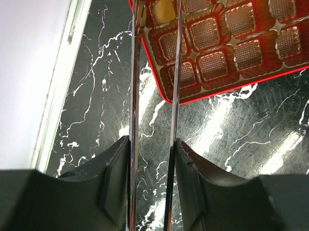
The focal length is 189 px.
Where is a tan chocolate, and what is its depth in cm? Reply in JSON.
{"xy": [164, 10], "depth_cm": 21.2}
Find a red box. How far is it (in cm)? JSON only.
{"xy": [231, 53], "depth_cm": 23.7}
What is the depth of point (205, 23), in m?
0.233
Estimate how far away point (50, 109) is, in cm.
32.4
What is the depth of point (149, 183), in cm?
33.1
